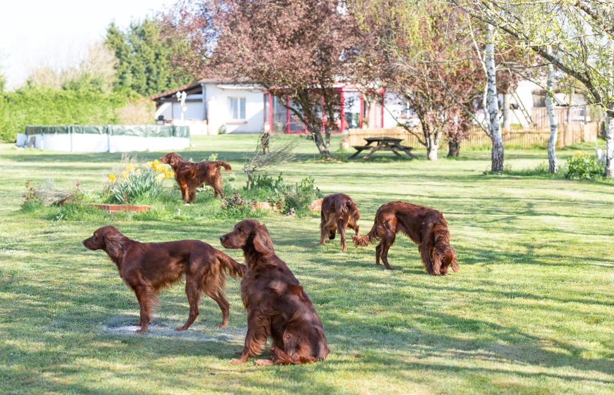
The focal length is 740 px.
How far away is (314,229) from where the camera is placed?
11.2 meters

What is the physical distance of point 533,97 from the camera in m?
55.6

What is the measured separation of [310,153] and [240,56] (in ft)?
24.9

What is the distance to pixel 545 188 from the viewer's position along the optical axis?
709 inches

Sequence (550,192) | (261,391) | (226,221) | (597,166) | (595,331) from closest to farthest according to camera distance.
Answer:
(261,391), (595,331), (226,221), (550,192), (597,166)

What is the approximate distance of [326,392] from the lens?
4.32 m

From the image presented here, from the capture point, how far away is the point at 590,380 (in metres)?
4.61

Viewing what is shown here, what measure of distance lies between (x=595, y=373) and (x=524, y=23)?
207 inches

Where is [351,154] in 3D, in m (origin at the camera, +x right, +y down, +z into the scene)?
(1.91, -1.84, 31.75)

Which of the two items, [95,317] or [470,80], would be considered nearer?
[95,317]

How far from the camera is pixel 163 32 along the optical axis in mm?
30859

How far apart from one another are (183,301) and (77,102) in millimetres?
40797

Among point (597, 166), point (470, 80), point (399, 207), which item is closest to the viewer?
point (399, 207)

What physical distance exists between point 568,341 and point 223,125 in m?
50.5

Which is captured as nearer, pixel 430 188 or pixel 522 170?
pixel 430 188

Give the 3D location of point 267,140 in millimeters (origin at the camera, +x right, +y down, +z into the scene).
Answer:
(-744, -1068, 13836)

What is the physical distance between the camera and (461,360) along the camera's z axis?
16.4ft

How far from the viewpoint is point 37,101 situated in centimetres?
4341

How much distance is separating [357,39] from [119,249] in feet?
72.7

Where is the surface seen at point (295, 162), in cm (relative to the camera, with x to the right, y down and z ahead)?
(-40, -124, 2666)

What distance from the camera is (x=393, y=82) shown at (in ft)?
89.6

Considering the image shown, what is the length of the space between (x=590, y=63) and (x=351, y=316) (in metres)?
6.04
